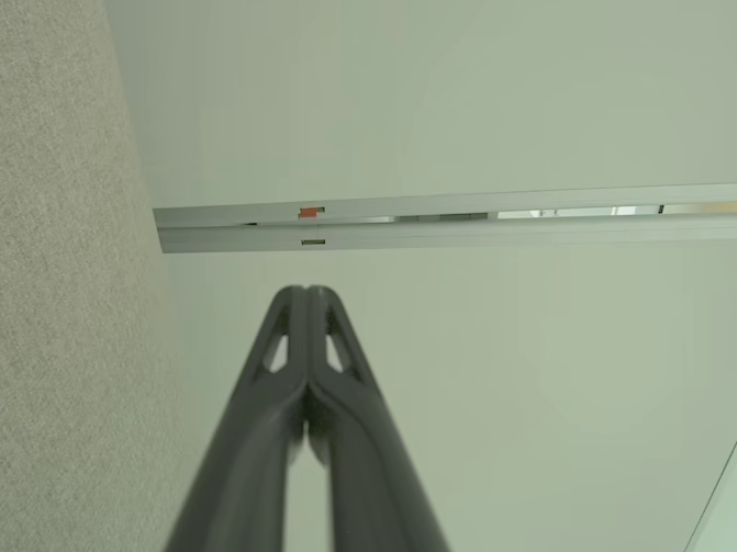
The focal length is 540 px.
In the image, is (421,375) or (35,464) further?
(421,375)

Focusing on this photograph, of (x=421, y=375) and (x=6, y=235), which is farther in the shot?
(x=421, y=375)

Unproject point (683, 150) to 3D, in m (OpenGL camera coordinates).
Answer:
(0.415, 0.167, -0.762)

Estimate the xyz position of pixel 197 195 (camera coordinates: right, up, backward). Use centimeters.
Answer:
(-24.3, 11.7, -73.7)

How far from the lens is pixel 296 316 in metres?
0.09

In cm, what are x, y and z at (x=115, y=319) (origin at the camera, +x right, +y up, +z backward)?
(-16.1, -2.8, -32.4)

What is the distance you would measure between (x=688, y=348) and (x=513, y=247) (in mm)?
364

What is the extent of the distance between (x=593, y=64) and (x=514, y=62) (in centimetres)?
9.7

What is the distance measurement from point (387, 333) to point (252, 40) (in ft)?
1.59

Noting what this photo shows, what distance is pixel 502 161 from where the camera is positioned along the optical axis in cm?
74.8

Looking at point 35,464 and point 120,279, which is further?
point 120,279

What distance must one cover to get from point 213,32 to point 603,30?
47.1 centimetres

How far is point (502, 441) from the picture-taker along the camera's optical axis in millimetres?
1013

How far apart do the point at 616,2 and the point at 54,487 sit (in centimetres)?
74.4

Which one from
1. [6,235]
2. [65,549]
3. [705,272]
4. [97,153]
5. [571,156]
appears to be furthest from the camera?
[705,272]

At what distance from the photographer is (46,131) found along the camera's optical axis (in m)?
0.25

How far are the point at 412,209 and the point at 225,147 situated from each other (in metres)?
0.28

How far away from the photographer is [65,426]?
0.843 feet

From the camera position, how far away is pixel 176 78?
0.66 metres

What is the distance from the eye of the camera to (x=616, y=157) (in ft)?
2.49

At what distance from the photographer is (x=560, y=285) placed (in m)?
0.86

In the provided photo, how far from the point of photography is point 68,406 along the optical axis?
260 mm

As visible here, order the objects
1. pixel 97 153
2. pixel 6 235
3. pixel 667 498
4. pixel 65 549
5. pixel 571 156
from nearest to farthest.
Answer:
pixel 6 235 < pixel 65 549 < pixel 97 153 < pixel 571 156 < pixel 667 498
